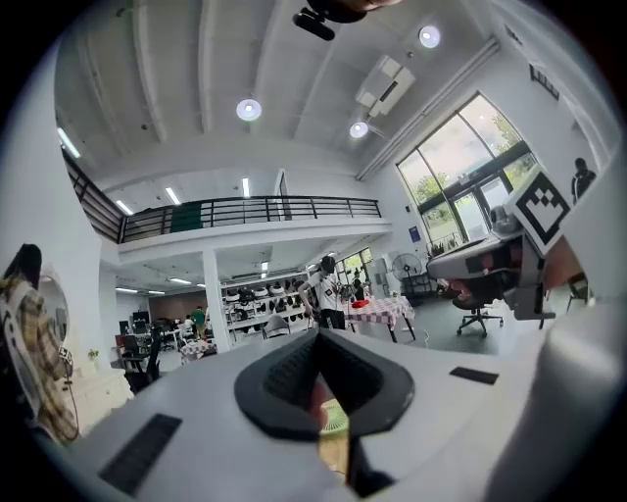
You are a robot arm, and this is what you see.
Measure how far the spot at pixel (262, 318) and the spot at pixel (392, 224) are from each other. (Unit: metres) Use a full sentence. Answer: As the crow flies, the spot at pixel (262, 318) to the spot at pixel (392, 224) is 4.787 m.
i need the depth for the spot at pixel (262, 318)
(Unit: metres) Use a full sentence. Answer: From the lens, the spot at pixel (262, 318) is about 3.071 m away.
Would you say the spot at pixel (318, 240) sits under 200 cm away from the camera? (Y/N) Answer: N.
